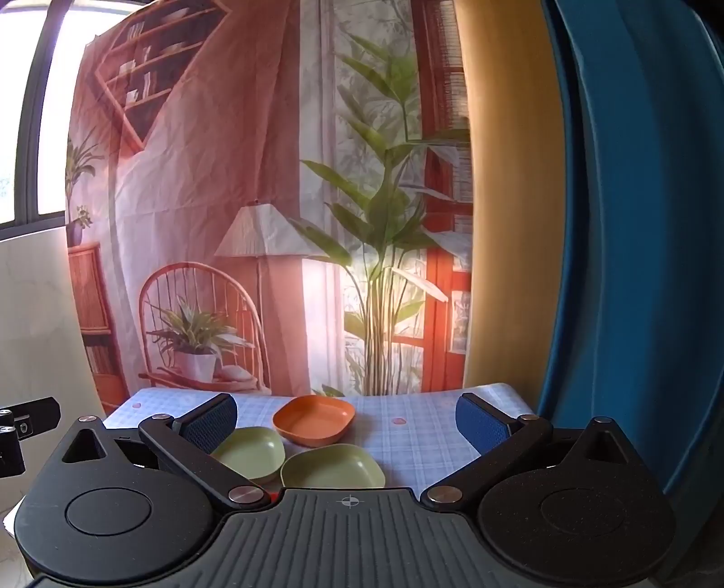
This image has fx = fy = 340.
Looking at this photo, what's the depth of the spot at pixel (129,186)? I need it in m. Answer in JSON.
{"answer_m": 0.758}
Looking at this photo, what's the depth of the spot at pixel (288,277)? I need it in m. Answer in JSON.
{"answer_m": 0.781}
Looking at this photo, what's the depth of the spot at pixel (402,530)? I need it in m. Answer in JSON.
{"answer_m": 0.048}
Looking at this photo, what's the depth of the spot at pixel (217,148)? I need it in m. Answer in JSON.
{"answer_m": 0.708}
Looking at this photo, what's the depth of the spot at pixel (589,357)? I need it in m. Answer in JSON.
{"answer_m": 0.467}
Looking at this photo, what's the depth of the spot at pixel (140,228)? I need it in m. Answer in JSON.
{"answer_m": 0.789}
